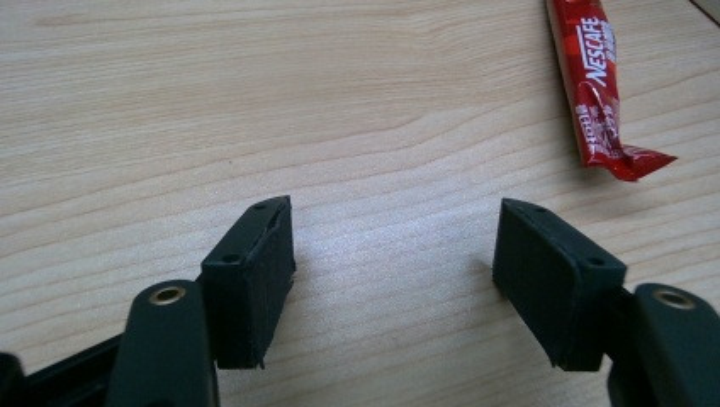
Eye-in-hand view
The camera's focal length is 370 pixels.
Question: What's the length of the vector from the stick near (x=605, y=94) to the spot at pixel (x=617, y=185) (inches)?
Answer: 1.3 in

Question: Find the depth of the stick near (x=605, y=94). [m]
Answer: 0.129 m

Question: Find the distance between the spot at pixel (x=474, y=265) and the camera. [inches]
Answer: 4.3 in

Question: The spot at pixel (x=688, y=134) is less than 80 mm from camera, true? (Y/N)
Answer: N

